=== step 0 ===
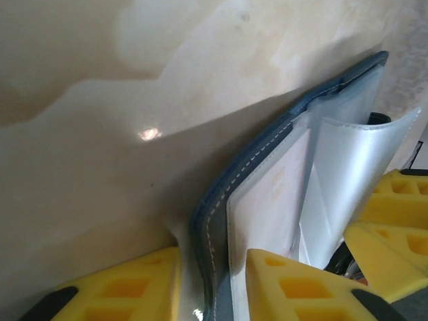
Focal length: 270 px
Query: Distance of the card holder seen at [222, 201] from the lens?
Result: 3.2 inches
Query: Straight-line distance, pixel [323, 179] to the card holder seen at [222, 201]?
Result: 2.6 inches
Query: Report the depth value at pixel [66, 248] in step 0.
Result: 2.4 inches
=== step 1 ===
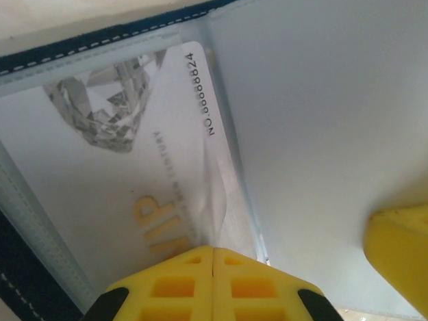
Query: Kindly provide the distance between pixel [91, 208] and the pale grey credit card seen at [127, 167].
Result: 0.6 inches
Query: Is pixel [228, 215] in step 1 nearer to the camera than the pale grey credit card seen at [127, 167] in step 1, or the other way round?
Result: the pale grey credit card seen at [127, 167] in step 1
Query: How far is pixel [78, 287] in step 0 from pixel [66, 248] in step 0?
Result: 0.4 inches
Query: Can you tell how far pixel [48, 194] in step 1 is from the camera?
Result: 2.5 inches
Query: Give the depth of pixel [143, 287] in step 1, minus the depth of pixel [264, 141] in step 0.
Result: -1.2 inches
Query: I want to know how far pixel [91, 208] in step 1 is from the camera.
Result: 2.8 inches
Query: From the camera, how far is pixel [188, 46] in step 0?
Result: 2.5 inches
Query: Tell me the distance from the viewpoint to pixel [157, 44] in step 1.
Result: 2.9 inches
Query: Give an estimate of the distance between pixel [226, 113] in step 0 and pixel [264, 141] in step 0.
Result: 0.7 inches
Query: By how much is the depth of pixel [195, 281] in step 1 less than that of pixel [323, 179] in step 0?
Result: 2.3 inches
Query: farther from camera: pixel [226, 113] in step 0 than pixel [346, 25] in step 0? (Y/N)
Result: N
